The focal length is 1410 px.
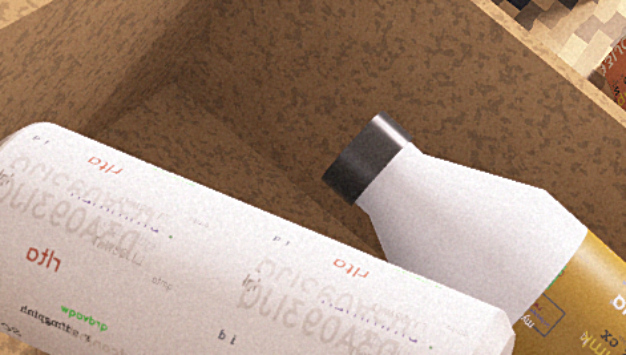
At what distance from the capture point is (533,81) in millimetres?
505

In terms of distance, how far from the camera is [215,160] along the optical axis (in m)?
0.56

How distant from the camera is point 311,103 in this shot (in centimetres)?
55.4

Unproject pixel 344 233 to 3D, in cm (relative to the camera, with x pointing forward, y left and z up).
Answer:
(57.0, -1.3, -2.3)

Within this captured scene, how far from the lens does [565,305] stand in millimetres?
414

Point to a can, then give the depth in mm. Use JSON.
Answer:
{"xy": [223, 310], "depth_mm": 322}

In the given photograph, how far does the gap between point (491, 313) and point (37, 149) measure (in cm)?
11.7

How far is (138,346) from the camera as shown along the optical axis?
1.080 feet

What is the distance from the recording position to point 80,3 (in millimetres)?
412

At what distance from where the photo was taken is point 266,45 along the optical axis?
0.55 m

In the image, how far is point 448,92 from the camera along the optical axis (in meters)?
0.52

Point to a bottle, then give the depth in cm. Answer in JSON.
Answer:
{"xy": [576, 326], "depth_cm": 41.3}

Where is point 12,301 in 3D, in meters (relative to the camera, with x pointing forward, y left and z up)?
(0.340, 0.071, -0.029)
